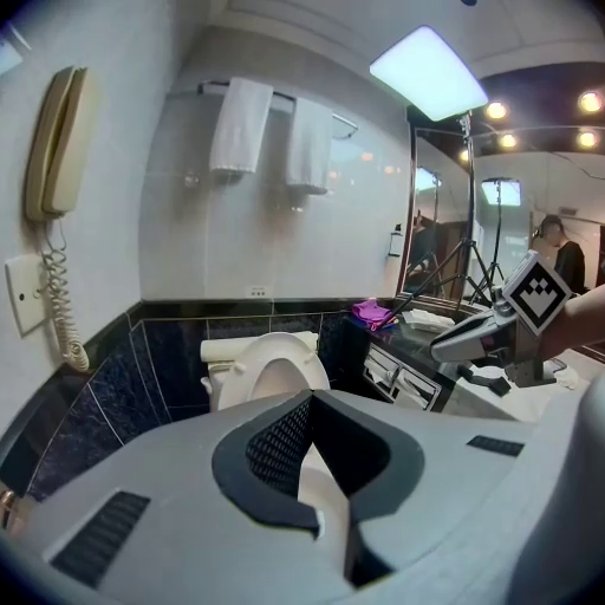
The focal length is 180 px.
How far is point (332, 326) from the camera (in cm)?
82.5
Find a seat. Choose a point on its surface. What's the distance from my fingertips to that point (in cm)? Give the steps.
Where the fingertips would meet: at (321, 381), depth ≈ 11.0 cm
Seat: at (288, 344), depth ≈ 52.3 cm
Forward = object depth - fingertip depth = 52.3 - 11.0 = 41.3 cm
Right of the fingertips ≈ -7.0 cm
Down from the fingertips ≈ 8.1 cm
Total distance = √(forward² + right² + down²) = √(41.3² + (-7.0)² + 8.1²) = 42.7 cm
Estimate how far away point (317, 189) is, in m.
0.53
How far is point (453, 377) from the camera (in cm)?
40.9
